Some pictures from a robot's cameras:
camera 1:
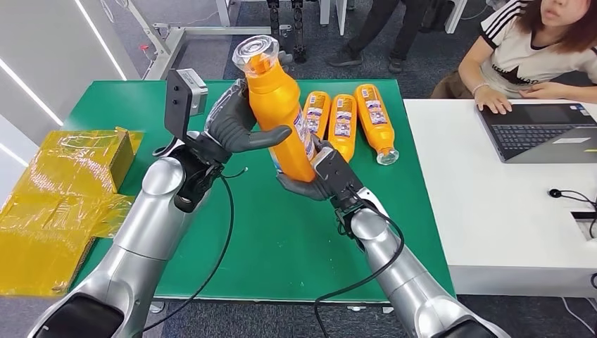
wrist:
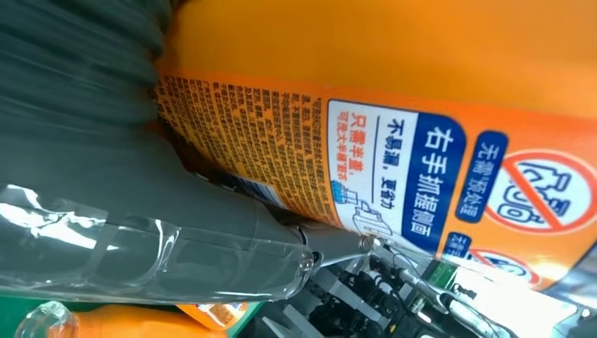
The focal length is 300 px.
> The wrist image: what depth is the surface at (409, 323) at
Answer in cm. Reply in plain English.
The camera is 129 cm from the surface at (409, 323).
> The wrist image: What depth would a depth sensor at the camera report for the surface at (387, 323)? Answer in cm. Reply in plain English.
133 cm.
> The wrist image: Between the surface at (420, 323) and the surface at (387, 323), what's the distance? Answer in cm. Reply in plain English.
I get 14 cm.
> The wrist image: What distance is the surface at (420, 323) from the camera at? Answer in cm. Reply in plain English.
About 127 cm from the camera.
